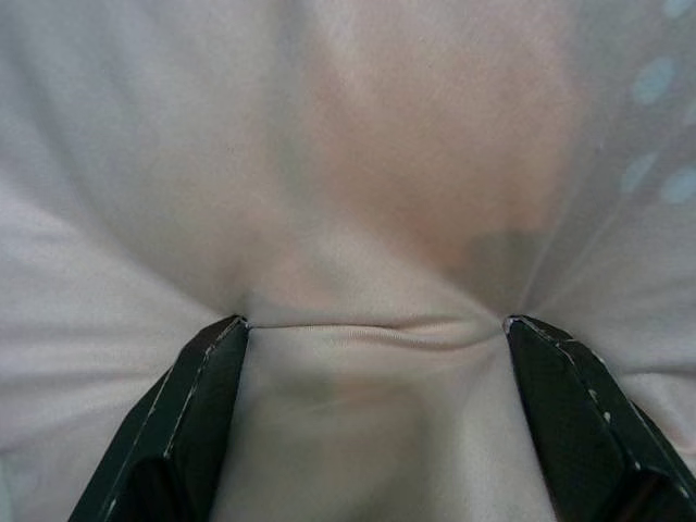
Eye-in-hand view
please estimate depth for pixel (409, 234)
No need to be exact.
9 cm
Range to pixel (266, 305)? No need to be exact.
10 cm
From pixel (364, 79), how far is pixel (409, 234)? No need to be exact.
3 cm
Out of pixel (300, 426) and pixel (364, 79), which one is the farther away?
Pixel (300, 426)
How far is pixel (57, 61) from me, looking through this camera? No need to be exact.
8 cm
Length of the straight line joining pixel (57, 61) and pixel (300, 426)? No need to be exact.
9 cm
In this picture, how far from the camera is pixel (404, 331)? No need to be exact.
10 cm
